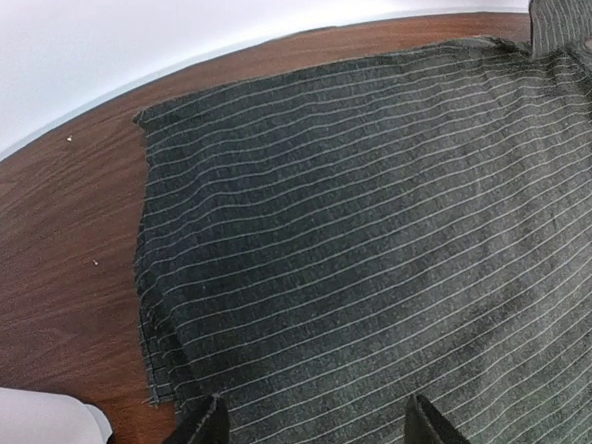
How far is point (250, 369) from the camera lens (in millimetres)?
191

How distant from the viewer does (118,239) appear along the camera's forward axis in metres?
0.248

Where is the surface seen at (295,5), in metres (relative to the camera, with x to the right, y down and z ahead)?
(-0.003, -0.243, 0.325)

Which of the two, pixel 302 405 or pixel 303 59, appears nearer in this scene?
pixel 302 405

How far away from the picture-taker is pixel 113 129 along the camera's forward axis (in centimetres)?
29.8

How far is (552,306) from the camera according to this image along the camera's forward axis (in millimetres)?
197

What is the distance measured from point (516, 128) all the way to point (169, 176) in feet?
1.013

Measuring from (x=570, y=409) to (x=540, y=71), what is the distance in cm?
34.3

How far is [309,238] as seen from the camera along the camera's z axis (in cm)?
23.0

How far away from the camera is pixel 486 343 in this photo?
19.4cm

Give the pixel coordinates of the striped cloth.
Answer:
(384, 240)

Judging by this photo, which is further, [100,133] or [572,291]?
[100,133]

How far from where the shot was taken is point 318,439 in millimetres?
179

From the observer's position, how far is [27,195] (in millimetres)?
280

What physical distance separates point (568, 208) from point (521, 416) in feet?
0.590

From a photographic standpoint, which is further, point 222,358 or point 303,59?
point 303,59

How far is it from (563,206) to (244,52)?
0.344 metres

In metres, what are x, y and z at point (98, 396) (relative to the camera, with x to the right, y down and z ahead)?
(-0.150, 0.128, 0.199)
